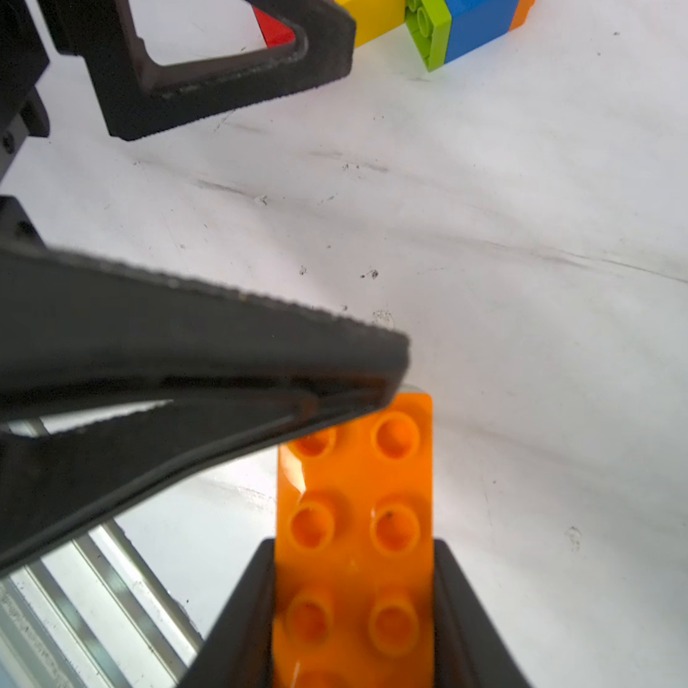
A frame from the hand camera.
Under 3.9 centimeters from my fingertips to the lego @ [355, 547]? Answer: yes
